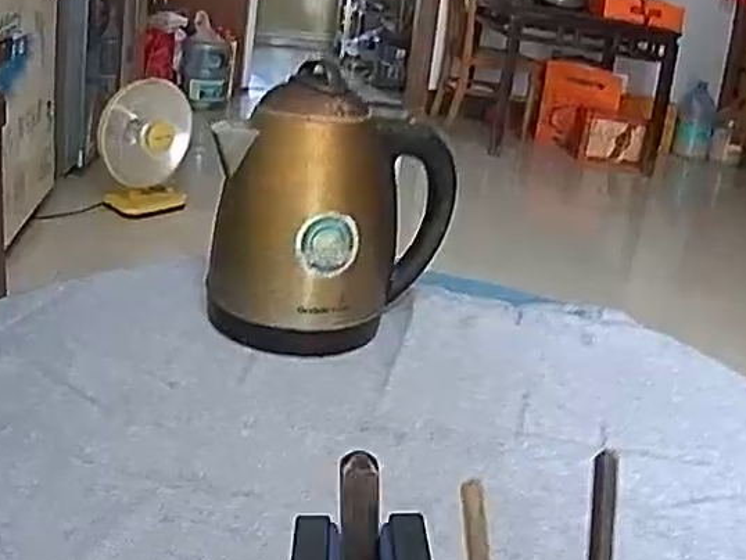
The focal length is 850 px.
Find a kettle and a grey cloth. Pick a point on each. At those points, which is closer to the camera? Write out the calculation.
Kettle: at (302, 273), depth ~ 69.1 cm
Grey cloth: at (2, 542), depth ~ 46.6 cm
Depths: 46.6 < 69.1
Answer: grey cloth
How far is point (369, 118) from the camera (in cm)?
70.0
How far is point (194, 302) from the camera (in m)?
0.794
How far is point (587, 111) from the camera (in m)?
4.220
